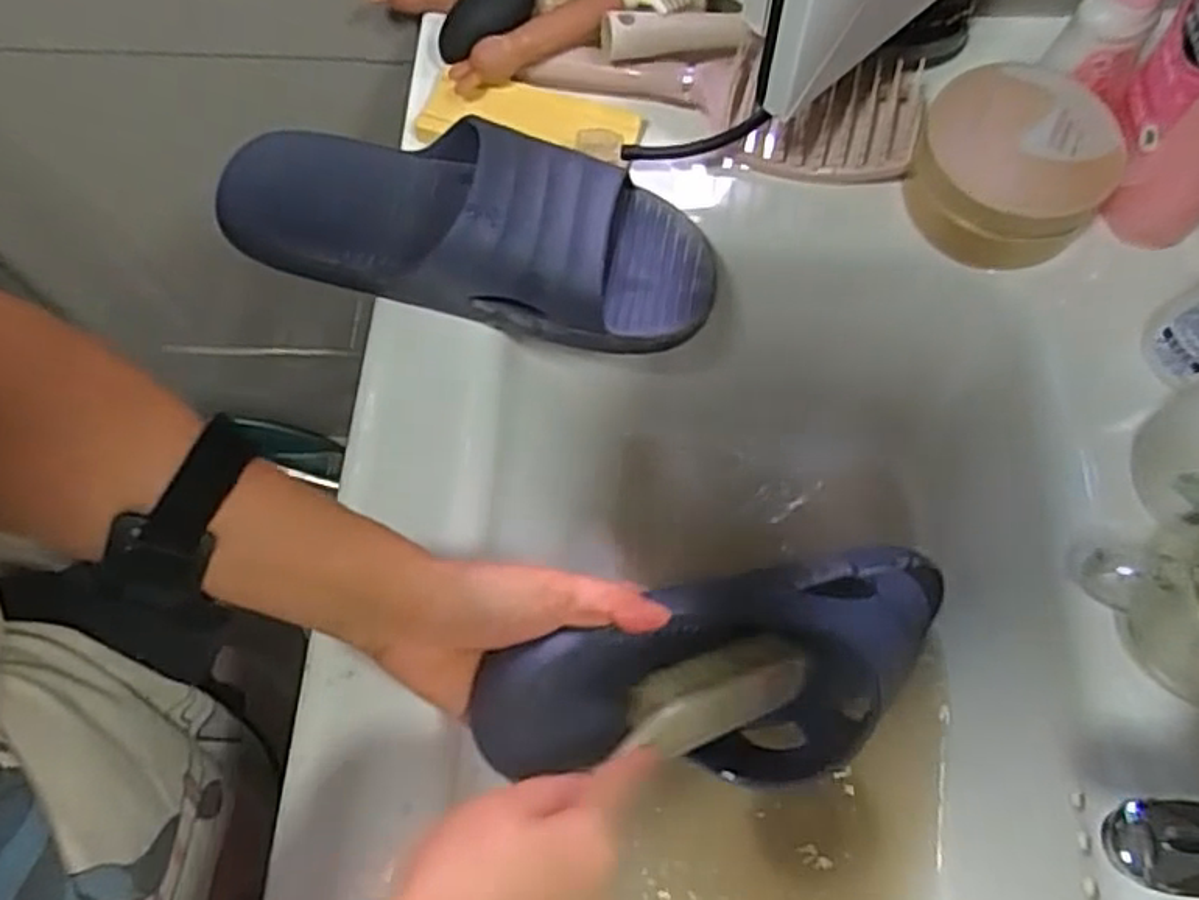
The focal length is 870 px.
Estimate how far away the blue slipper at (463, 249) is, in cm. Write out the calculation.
Edge pixels: (223, 168), (715, 297)
Real size across the line of sight ≈ 28.0 cm
Size in pixels = sqrt((715 - 223)^2 + (297 - 168)^2) = 509 px
Distance from the camera = focal length * real size / size in pixels = 870 * 28.0 / 509 = 47.9 cm
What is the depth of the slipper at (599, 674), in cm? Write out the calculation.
Edge pixels: (468, 726), (930, 631)
Real size across the line of sight ≈ 23.7 cm
Size in pixels = sqrt((930 - 468)^2 + (726 - 631)^2) = 472 px
Distance from the camera = focal length * real size / size in pixels = 870 * 23.7 / 472 = 43.7 cm
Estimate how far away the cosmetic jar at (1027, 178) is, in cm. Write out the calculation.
Edge pixels: (909, 169), (1124, 169)
Real size across the line of sight ≈ 12.4 cm
Size in pixels = 1124 - 909 = 215 px
Distance from the camera = focal length * real size / size in pixels = 870 * 12.4 / 215 = 50.2 cm
